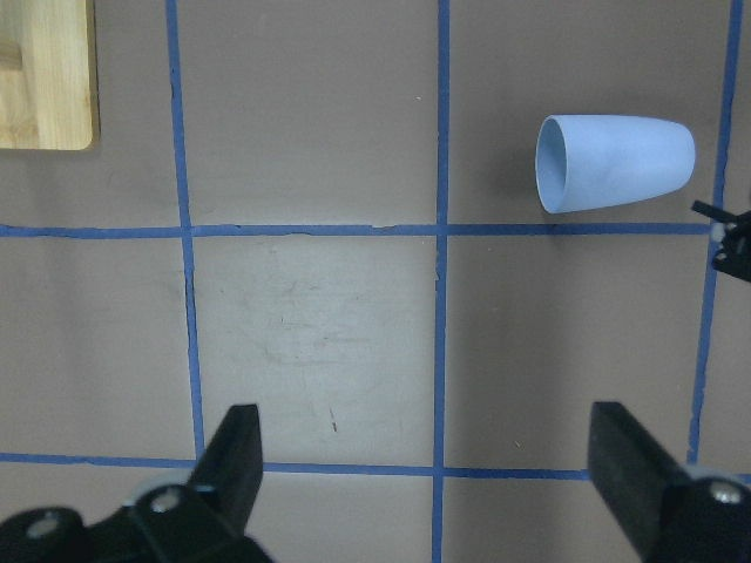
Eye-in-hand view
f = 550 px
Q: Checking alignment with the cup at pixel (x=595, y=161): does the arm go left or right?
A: Right
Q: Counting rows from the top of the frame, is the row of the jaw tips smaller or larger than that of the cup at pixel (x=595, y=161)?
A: Larger
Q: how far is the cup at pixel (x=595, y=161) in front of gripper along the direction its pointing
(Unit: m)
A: 0.277 m
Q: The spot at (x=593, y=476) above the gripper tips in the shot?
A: No
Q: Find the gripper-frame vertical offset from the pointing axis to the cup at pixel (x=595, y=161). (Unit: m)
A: Up: 0.073 m
